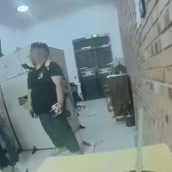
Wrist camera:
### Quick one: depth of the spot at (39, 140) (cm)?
229.0 cm or so.

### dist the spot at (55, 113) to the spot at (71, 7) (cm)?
524.4 cm or so.

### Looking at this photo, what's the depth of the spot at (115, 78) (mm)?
Close to 2653 mm.

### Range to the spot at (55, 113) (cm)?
Close to 170.1 cm.

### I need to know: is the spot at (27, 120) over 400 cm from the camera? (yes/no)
No.

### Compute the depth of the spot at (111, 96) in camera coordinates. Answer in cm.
I'd estimate 266.7 cm.

